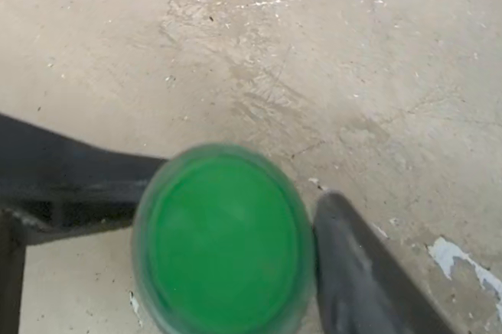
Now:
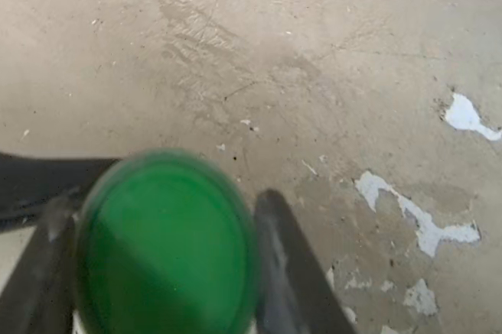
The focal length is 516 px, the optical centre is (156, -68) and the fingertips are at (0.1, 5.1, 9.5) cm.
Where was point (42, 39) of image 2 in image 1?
[120, 93]
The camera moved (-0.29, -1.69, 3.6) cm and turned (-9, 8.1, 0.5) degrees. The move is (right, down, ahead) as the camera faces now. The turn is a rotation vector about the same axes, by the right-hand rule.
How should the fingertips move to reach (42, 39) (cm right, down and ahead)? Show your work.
Match in image 1: (120, 93)
Lens distortion: small, but non-square pixels can throw off triangulation
Depth by eye: about 34.2 cm
Right of the camera: about -7.5 cm
Down from the camera: about 6.6 cm
From the fingertips = (right, down, depth) - fingertips = (-7.5, 6.6, 34.2) - (0.1, 5.1, 9.5) = (-7.6, 1.5, 24.7) cm
Between the fingers? no
